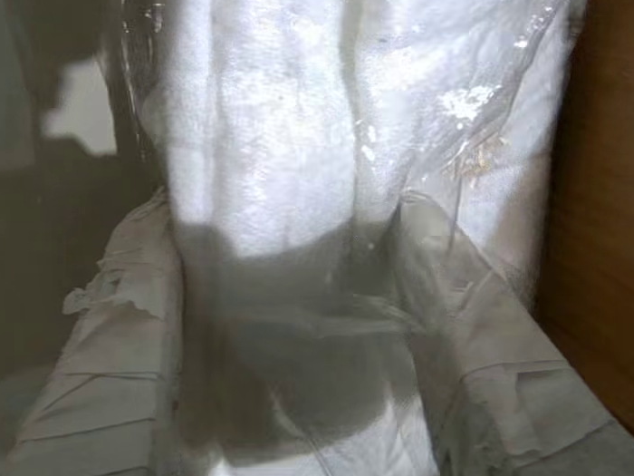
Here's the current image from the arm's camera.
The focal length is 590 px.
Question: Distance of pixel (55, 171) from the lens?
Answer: around 30.6 centimeters

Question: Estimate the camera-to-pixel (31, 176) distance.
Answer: around 30.1 centimeters

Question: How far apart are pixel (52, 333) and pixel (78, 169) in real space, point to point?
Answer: around 11.4 centimeters

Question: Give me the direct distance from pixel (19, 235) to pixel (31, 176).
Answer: around 3.7 centimeters

